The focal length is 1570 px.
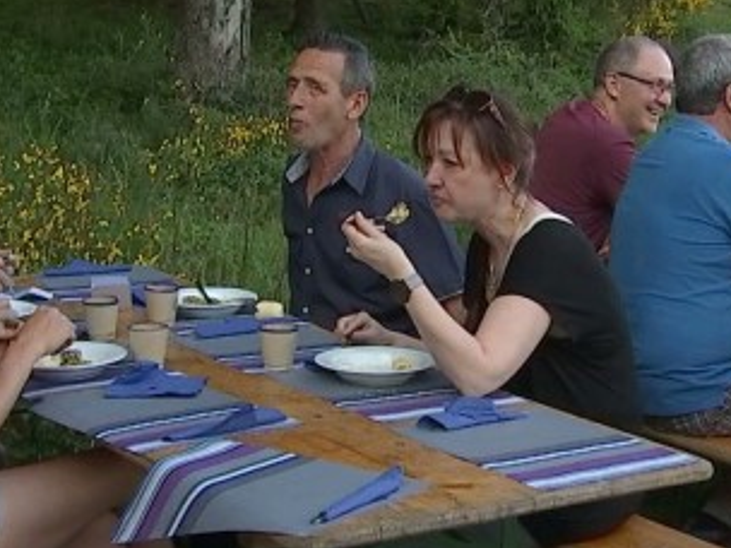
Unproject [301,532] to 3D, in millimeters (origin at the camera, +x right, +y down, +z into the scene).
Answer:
(-116, 475, 2898)

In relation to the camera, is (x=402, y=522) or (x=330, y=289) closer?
(x=402, y=522)

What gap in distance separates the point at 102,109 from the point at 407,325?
7.35 m

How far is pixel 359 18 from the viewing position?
1724 cm

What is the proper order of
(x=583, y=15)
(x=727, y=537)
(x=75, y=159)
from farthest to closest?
(x=583, y=15) > (x=75, y=159) > (x=727, y=537)

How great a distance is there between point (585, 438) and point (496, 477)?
0.37m

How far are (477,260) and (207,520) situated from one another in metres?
1.44

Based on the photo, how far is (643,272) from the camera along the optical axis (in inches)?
183

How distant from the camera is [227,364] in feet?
13.7

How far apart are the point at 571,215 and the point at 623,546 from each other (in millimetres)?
2204

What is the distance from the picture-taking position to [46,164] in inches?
345

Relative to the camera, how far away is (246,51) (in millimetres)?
12175

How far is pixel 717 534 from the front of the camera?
545 centimetres

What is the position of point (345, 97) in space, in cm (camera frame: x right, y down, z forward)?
(-6, -54, 483)

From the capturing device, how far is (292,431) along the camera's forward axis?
3.51 metres

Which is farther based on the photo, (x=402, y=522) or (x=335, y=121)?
(x=335, y=121)

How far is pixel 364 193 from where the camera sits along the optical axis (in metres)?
4.84

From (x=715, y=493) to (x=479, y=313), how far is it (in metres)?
1.72

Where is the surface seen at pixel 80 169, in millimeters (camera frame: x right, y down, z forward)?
(-1602, -590, 8976)

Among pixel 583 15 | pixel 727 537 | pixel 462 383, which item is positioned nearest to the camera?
pixel 462 383

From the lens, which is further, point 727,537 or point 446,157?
point 727,537

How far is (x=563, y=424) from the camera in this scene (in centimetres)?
364

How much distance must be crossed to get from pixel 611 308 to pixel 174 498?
1.35 meters
